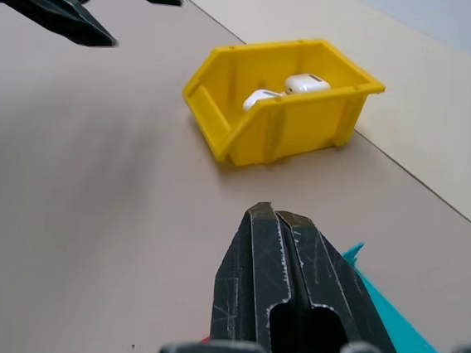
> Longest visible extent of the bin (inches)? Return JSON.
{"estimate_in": 7.5}
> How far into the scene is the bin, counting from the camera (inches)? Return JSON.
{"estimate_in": 11.7}
